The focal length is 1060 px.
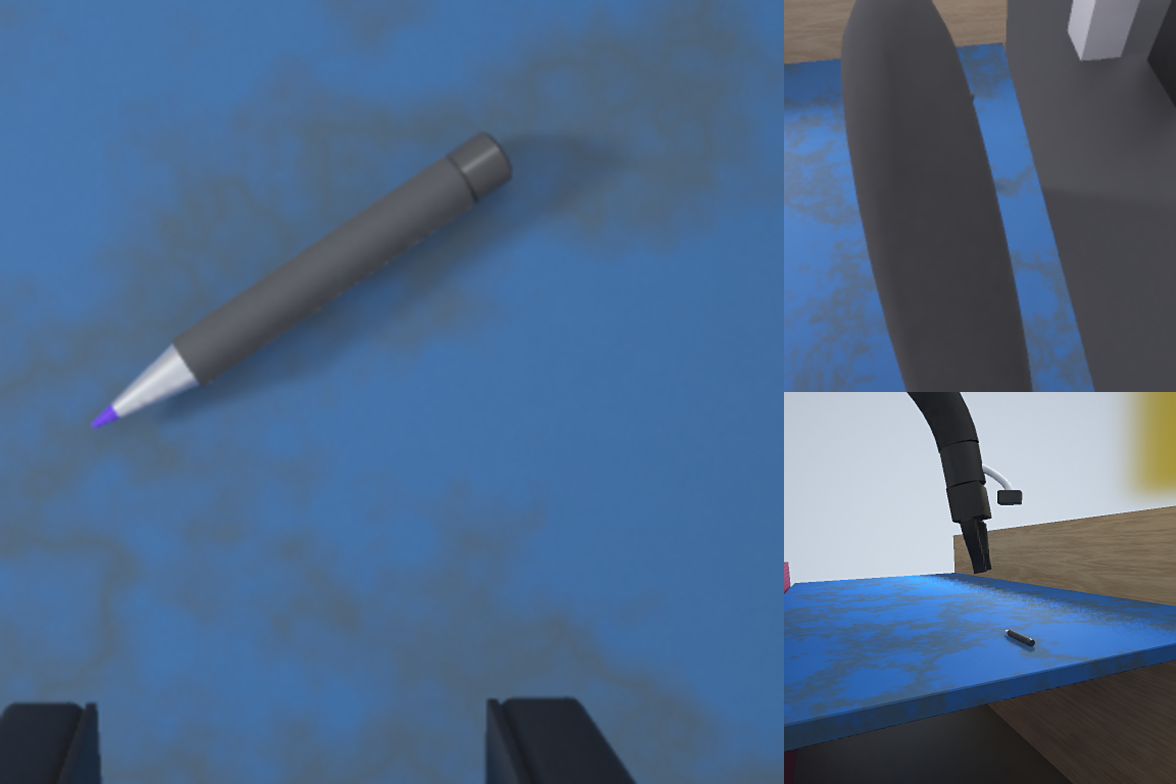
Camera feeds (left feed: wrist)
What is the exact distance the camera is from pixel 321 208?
0.243 m

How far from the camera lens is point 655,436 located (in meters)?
0.254

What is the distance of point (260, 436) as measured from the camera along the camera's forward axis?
0.245 m

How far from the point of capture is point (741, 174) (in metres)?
0.252

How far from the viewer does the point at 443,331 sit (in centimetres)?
24.8

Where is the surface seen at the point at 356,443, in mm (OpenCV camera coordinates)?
(-9, 12, 247)

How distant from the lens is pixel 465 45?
0.244 m

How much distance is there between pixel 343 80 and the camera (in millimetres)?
242

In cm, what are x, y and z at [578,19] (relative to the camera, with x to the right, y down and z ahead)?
(4.2, -8.5, 24.6)

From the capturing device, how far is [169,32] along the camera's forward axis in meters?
0.237

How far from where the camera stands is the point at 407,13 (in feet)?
0.796
